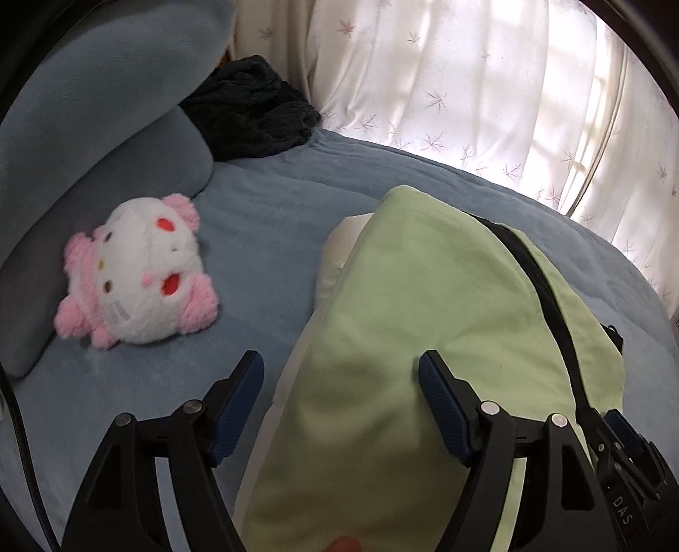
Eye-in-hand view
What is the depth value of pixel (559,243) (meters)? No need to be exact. 0.48
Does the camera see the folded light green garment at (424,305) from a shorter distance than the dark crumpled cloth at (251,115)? yes
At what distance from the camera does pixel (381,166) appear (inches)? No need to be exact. 25
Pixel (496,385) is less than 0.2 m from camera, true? yes
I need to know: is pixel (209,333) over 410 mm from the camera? no
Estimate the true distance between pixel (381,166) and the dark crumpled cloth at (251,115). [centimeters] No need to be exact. 39
